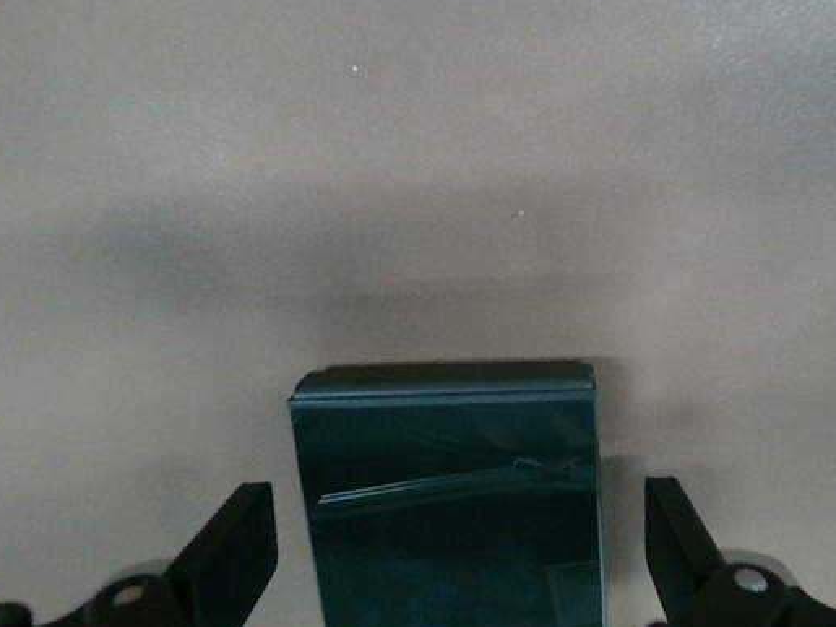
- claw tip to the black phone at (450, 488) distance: 0.028 m
